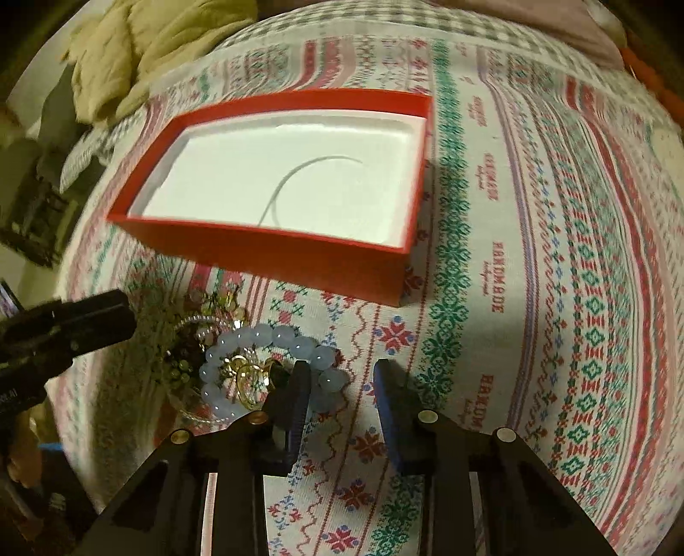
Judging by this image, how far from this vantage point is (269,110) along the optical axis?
123 millimetres

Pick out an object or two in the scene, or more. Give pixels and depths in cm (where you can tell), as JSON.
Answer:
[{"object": "pale blue bead bracelet", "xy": [281, 337]}, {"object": "patterned cloth", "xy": [534, 299], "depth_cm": 10.9}, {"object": "beige blanket", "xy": [141, 56]}]

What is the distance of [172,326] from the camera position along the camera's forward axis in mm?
145

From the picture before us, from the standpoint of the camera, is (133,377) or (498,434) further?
(133,377)

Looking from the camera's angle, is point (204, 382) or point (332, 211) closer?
point (332, 211)

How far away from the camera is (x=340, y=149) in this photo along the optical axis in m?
0.116

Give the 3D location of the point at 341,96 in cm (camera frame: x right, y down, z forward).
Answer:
(-0.1, -10.6, 10.7)

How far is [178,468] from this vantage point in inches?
1.91

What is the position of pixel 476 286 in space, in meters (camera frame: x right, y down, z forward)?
(0.066, -0.007, 0.119)

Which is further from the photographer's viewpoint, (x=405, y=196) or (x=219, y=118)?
(x=219, y=118)

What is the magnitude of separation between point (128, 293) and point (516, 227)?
273 mm

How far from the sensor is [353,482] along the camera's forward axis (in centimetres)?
10.6

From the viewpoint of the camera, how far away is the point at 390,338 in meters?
0.123

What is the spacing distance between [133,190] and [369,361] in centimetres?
18.3

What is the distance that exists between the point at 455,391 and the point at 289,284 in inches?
3.90

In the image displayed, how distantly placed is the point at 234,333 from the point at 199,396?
0.045 meters

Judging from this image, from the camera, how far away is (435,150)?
148 millimetres

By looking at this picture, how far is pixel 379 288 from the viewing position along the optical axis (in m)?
0.107
